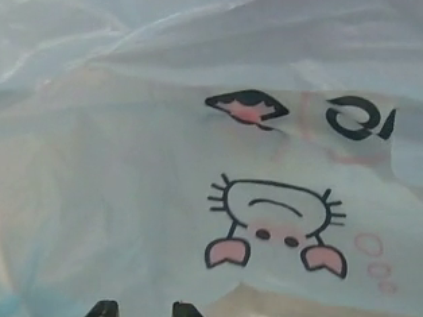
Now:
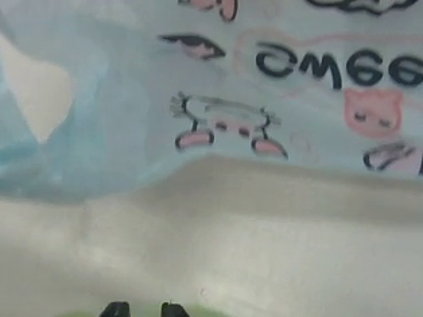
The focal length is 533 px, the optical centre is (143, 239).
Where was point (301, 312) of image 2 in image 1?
out of view
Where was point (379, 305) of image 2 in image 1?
out of view
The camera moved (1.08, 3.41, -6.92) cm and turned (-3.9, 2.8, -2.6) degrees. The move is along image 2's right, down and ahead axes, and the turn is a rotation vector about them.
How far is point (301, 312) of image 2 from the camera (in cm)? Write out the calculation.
Same point in image 1: out of view, so can't triangulate
Estimated depth: about 29.7 cm
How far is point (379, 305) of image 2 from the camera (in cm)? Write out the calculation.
Same point in image 1: out of view, so can't triangulate
Estimated depth: about 28.9 cm
